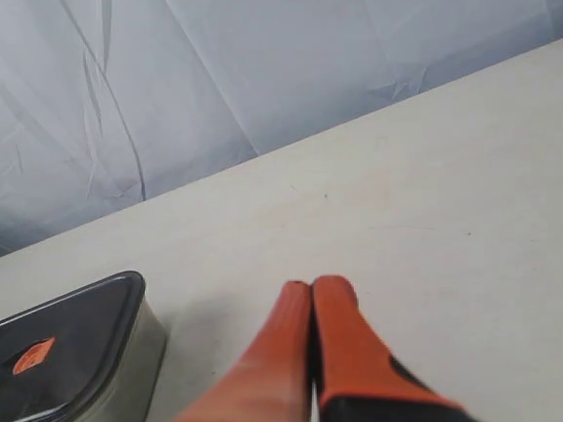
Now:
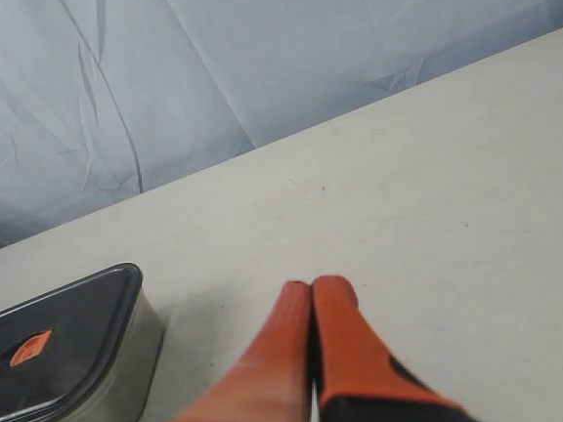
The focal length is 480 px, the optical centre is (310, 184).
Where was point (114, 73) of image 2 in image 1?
[119, 82]
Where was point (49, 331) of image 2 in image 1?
[52, 339]
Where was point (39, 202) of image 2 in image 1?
[42, 210]
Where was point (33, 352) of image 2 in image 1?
[36, 360]
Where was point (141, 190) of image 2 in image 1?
[144, 198]
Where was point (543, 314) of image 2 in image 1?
[548, 323]
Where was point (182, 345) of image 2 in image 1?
[184, 353]
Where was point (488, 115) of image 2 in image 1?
[491, 124]
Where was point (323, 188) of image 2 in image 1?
[326, 196]
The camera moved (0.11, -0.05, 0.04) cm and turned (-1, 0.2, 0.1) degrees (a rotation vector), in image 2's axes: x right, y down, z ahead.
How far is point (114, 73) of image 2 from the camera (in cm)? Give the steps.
In image 1: (119, 82)
Lens distortion: small
With the camera's turn undone = (119, 82) rotated by (1, -0.2, -0.1) degrees = (116, 73)
Shift in x = 116 - 114 = 2 px, too small to triangulate
Depth by eye ~ 70.5 cm
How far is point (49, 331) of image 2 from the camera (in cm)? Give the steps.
In image 1: (52, 339)
Lens distortion: small
With the camera's turn undone = (52, 339) rotated by (1, -0.2, -0.1) degrees = (52, 331)
Shift in x = 52 - 49 = 3 px, too small to triangulate
Depth by eye ~ 38.4 cm
